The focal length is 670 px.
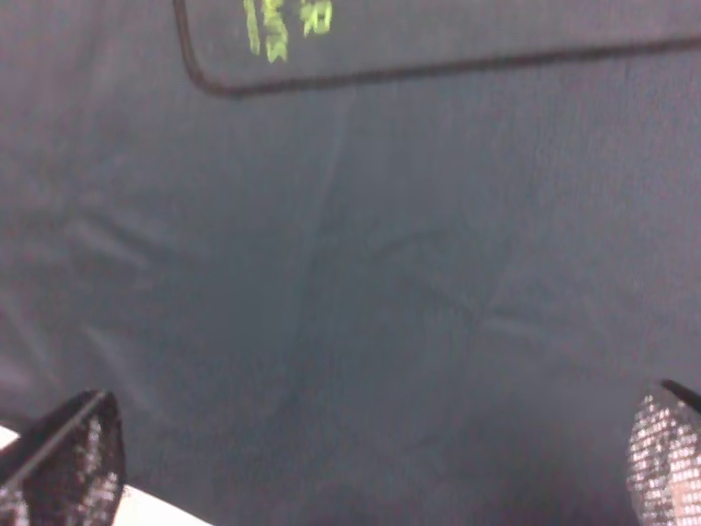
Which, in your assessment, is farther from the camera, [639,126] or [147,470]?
[147,470]

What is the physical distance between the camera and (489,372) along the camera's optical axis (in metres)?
0.319

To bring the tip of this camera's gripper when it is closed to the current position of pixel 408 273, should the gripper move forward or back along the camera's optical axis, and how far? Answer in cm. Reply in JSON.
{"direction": "forward", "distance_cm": 19.4}

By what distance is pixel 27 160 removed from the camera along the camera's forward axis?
31.3 centimetres

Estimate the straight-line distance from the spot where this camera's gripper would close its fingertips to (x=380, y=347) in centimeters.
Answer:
19.9

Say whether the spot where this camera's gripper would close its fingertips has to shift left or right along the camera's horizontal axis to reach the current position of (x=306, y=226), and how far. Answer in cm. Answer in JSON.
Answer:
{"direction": "left", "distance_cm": 2.4}

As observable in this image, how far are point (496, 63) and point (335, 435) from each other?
0.622ft

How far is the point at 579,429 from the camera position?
0.321 m

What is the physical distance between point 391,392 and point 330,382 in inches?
1.18

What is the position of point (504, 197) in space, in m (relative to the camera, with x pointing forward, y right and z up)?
(0.310, 0.070, 0.031)

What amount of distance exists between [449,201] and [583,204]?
0.200ft

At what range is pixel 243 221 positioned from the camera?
314 millimetres

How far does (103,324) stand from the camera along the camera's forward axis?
12.66 inches

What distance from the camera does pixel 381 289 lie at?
0.316m

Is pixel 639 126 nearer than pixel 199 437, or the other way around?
pixel 639 126

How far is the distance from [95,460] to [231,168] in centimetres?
22.0

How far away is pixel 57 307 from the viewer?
1.059ft

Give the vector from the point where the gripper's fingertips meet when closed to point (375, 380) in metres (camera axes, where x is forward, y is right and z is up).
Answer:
(0.200, 0.008, -0.026)

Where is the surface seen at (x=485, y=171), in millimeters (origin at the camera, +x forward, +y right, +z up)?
(308, 61, 43)

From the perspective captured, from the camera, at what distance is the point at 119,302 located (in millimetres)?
320

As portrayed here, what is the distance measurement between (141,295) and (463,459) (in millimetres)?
173

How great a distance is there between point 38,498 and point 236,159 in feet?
0.782

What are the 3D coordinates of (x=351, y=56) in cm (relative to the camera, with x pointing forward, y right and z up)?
(30.2, -0.1, 9.4)

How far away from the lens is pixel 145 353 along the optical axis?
32.2cm
